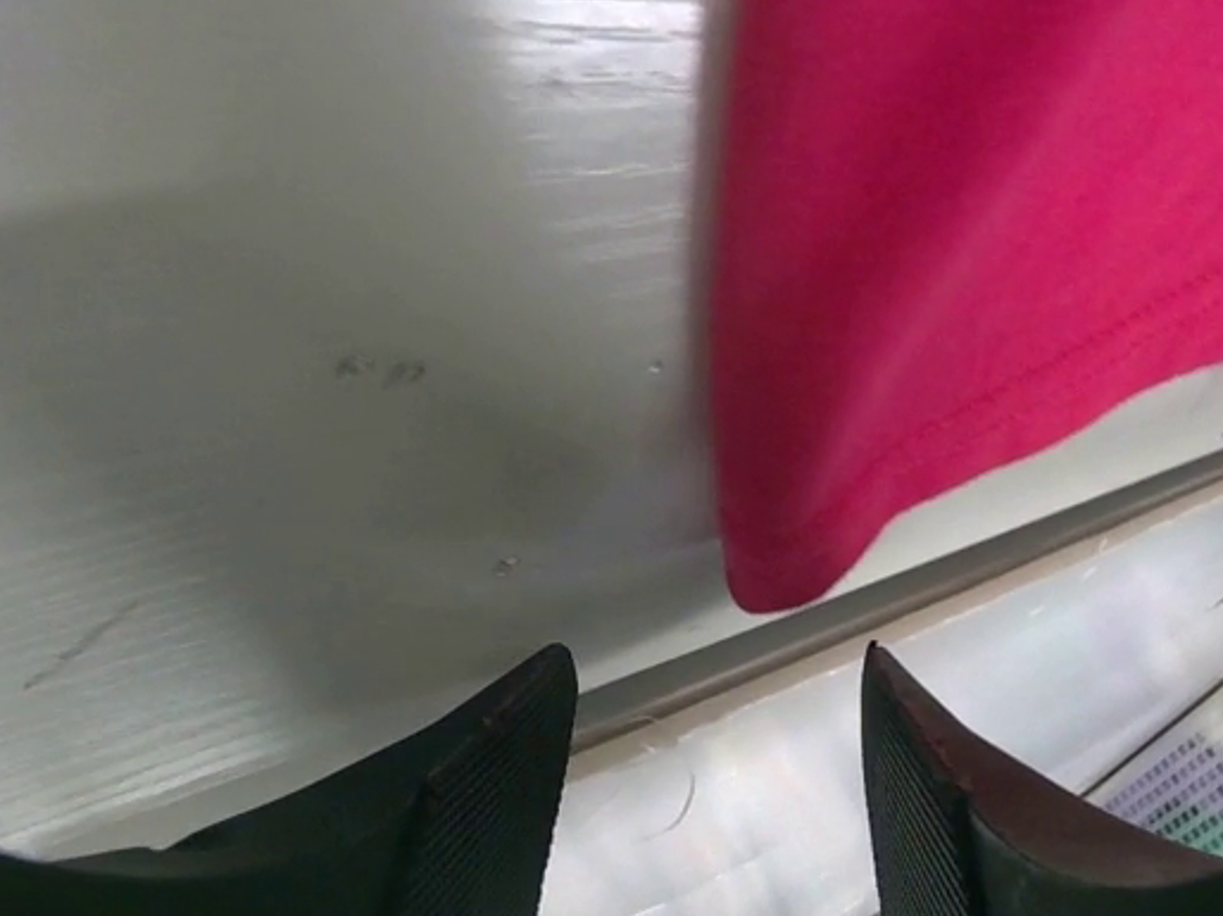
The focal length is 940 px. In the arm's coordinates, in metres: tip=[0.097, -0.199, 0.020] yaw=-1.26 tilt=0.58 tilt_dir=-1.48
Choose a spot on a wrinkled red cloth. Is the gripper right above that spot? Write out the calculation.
Wrinkled red cloth: at (1021, 198)
Going straight down, the gripper lands at: (669, 594)
Gap right in the image ≈ 0.048 m
Gap up in the image ≈ 0.064 m
Image right, in the arm's axes = (cos(yaw), sin(yaw)) = (cos(-1.26), sin(-1.26)) = (0.306, -0.952)
Image up, in the arm's axes = (-sin(yaw), cos(yaw)) = (0.952, 0.306)
Move = gap right × image right + gap up × image up = 0.048 × (0.306, -0.952) + 0.064 × (0.952, 0.306) = (0.076, -0.026) m
New position = tip + move = (0.097, -0.199) + (0.076, -0.026) = (0.173, -0.225) m
Distance to move = √(0.076² + (-0.026)²) = 0.080 m
Lined up (within 0.02 m)? 0.080 ≥ 0.02, so no
